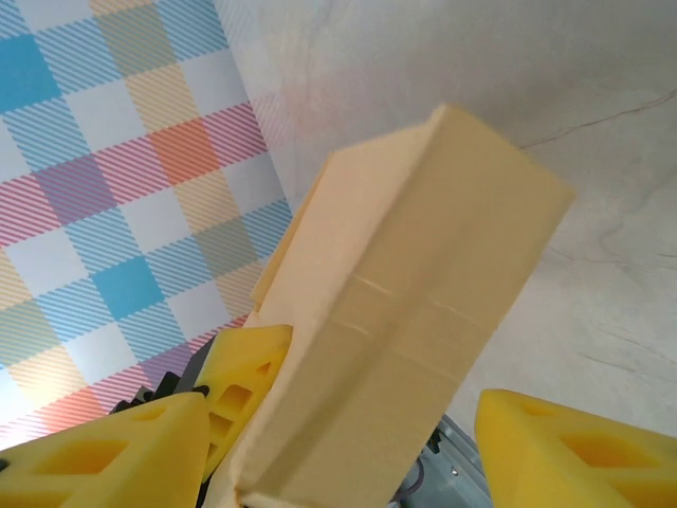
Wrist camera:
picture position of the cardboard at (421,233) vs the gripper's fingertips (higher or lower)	higher
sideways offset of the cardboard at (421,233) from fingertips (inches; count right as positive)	+0.8
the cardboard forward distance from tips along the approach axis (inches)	0.9
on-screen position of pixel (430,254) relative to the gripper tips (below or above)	above
